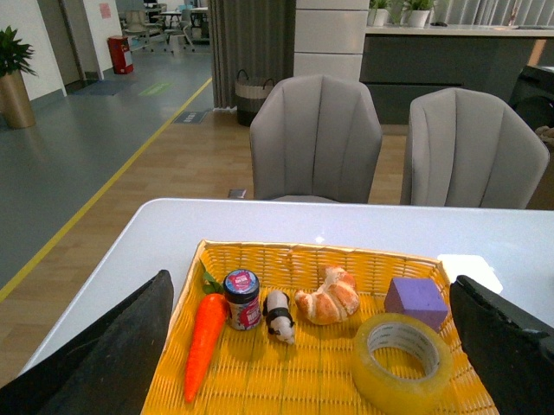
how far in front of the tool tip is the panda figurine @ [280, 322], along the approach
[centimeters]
24.3 cm from the fingertips.
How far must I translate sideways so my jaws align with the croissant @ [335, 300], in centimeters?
From here, 7.4 cm to the right.
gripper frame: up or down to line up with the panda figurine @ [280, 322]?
Shift down.
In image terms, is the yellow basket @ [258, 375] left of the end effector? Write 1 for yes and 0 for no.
1
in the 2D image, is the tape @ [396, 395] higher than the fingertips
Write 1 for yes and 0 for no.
0.
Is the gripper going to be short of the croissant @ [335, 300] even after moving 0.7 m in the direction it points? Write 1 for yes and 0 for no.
0
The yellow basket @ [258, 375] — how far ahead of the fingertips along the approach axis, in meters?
0.194 m ahead.
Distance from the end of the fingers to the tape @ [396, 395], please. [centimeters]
Something like 34.5 cm.
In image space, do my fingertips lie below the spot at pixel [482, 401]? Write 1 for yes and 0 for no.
0.
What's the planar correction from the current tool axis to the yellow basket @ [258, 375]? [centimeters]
Move 3.1 cm to the left and 32.4 cm down.
